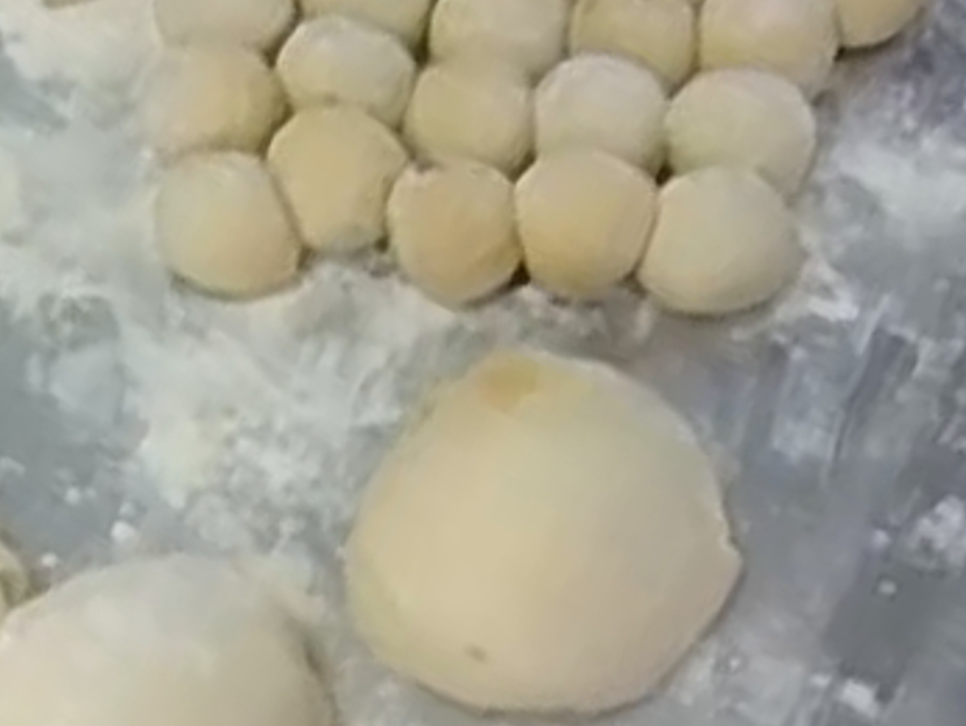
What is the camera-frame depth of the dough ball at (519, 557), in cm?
52.5
